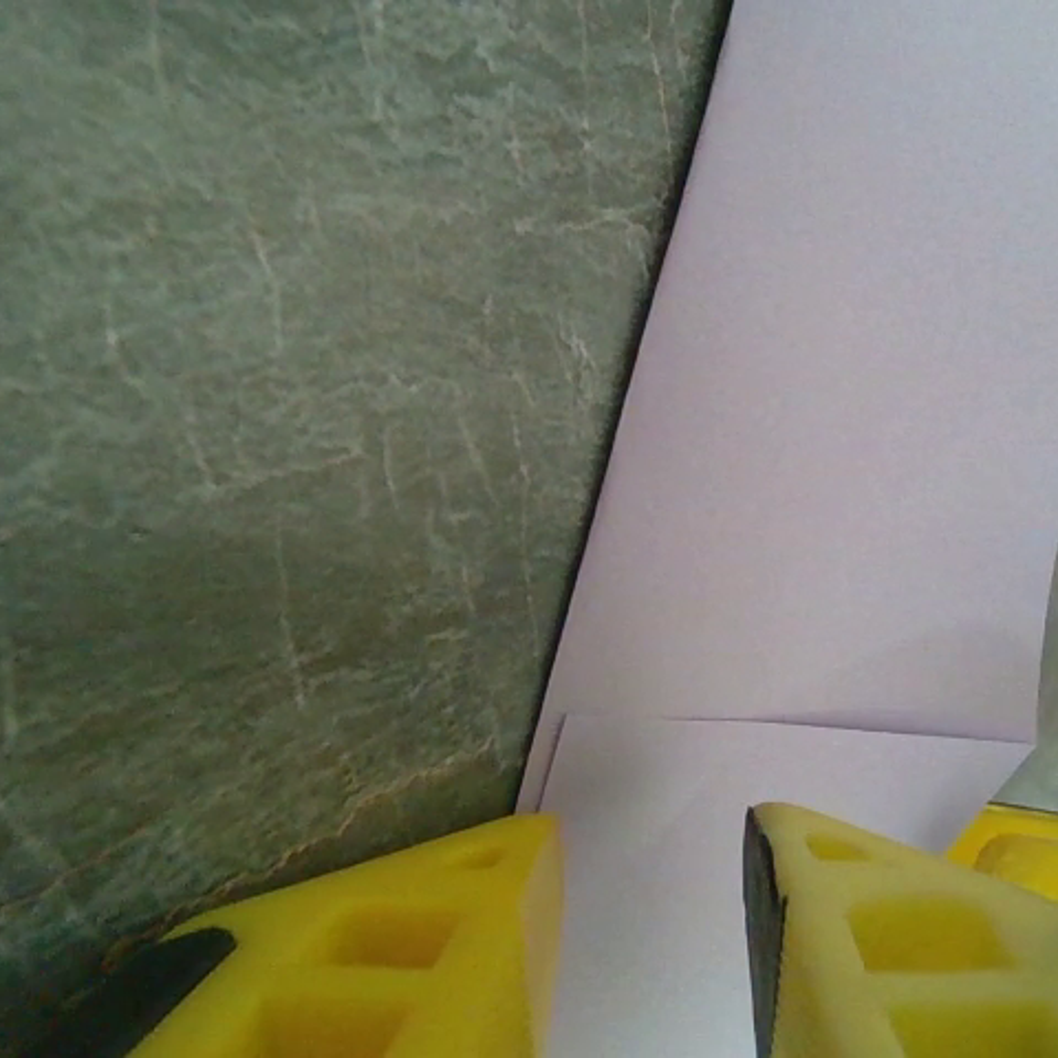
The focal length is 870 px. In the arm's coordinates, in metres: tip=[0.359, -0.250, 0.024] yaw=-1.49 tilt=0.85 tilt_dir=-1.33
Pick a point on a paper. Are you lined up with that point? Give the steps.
Paper: at (651, 794)
Where the gripper would land if it went straight down: (578, 816)
Offset right in the image: about 0.011 m
Offset up in the image: about -0.003 m
Image right, in the arm's axes = (cos(yaw), sin(yaw)) = (cos(-1.49), sin(-1.49)) = (0.081, -0.997)
Image up, in the arm's axes = (-sin(yaw), cos(yaw)) = (0.997, 0.081)
Move = offset right * image right + offset up * image up = 0.011 * (0.081, -0.997) + (-0.003) * (0.997, 0.081) = (-0.002, -0.011) m
Target = tip + move = (0.359, -0.250) + (-0.002, -0.011) = (0.357, -0.261) m
Length of the move = sqrt((-0.002)^2 + (-0.011)^2) = 0.011 m
Lined up (within 0.02 m)? 0.011 < 0.02, so yes
